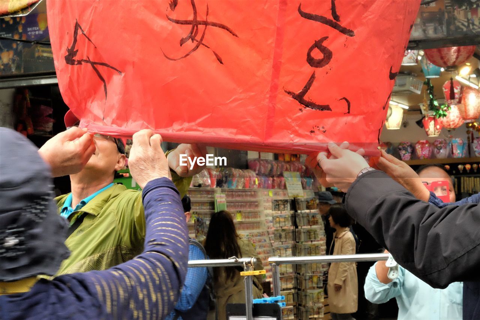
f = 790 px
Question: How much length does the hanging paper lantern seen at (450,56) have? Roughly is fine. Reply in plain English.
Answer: Approximately 1ft.

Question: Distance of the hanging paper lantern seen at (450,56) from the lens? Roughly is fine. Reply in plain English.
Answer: 16ft, roughly.

